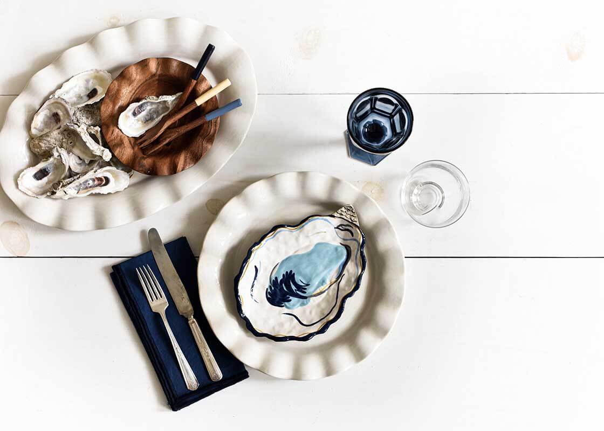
Length of the silver butter knife near 182,301 (longest side)? 24 centimetres
Determine the length of the folded cloth napkin near 177,325. 22 centimetres
Before the grasp: does the folded cloth napkin near 177,325 fit within a 7 centimetres grip aperture? no
Would a 0.9 centimetres slot accommodate the silver butter knife near 182,301 widthwise? no
So how long's the silver fork near 160,310? 19 centimetres
